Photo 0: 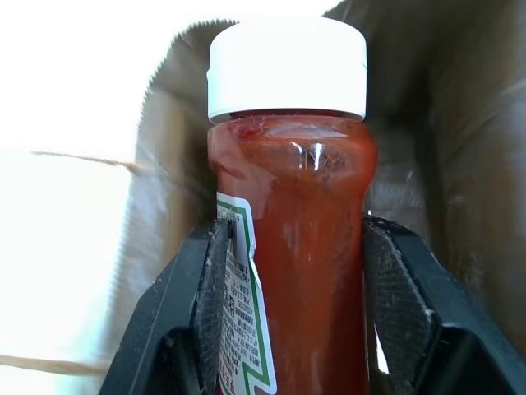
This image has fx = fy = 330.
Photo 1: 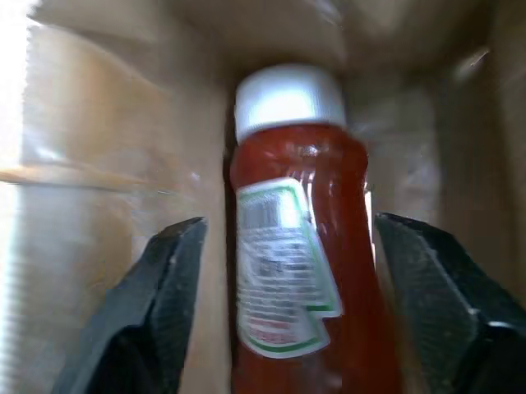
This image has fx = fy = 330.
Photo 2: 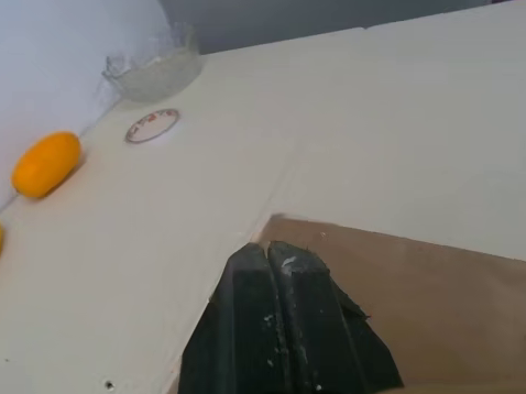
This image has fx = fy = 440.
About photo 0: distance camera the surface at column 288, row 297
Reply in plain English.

That's 83 mm.

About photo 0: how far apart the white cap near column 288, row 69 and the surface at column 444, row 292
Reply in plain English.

Straight line: 60 mm.

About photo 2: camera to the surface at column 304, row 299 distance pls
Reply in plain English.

Looks like 69 mm.

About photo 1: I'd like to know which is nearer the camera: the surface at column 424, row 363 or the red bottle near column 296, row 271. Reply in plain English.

Going with the surface at column 424, row 363.

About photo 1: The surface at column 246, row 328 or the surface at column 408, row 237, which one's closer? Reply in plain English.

The surface at column 408, row 237 is in front.

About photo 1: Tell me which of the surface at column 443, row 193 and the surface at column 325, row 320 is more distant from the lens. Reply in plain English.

I'd go with the surface at column 443, row 193.

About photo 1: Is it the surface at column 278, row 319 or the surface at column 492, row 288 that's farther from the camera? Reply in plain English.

The more distant is the surface at column 278, row 319.

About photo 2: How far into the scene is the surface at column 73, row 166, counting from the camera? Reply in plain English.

607 mm from the camera.

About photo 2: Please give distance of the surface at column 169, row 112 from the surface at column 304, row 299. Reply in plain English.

It comes to 614 mm.

